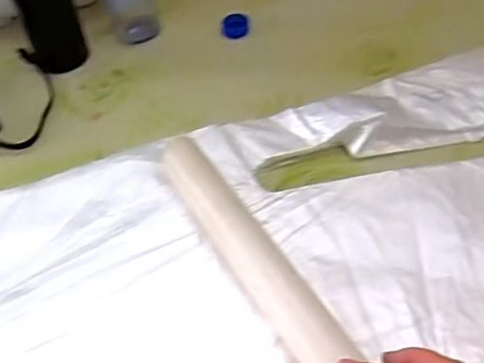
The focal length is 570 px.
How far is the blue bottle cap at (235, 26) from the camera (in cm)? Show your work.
Edge pixels: (220, 26), (249, 26)
Real size ~ 3.4 cm
Size in the image = 249 - 220 = 29 px
Distance = focal length * real size / size in the image = 570 * 3.4 / 29 = 66.8 cm
